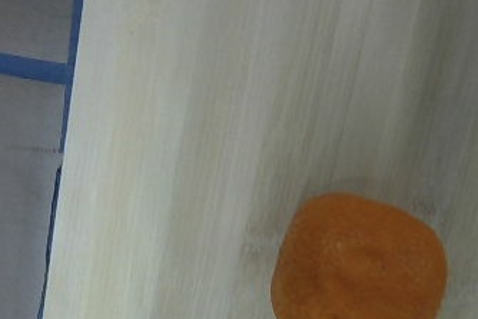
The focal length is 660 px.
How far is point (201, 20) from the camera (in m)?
0.301
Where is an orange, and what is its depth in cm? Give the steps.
Pixel: (359, 276)
Edges: (279, 253), (440, 307)
Apparent span = sqrt((440 - 279)^2 + (307 - 253)^2) = 170 px
Actual span ≈ 6.9 cm
Depth = focal length * actual span / apparent span = 660 * 6.9 / 170 = 26.8 cm
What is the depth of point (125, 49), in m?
0.304
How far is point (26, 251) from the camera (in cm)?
33.8
